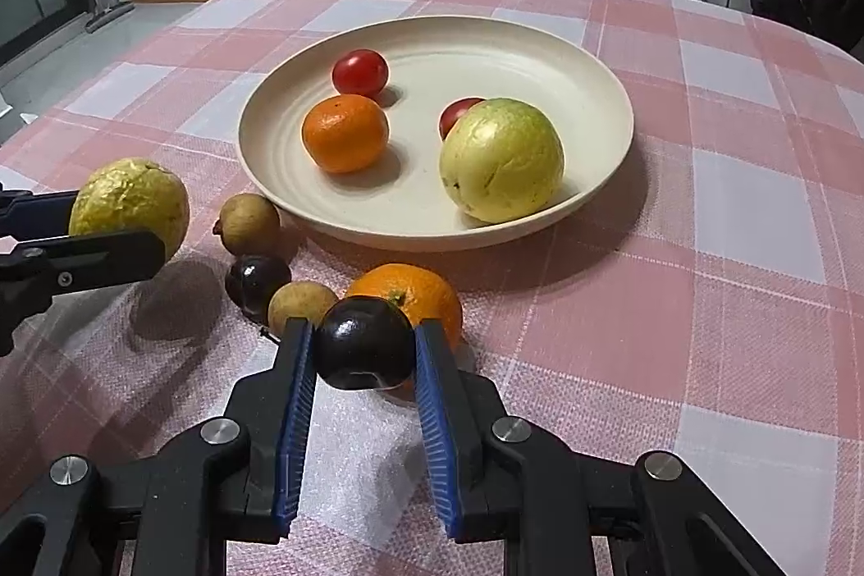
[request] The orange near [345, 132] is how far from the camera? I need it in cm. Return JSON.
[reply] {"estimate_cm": 21.9}
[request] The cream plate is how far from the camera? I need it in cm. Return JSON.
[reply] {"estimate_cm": 22.0}
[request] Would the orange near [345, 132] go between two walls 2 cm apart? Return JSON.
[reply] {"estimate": false}
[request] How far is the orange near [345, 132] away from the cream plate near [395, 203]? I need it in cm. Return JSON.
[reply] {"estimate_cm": 3.8}
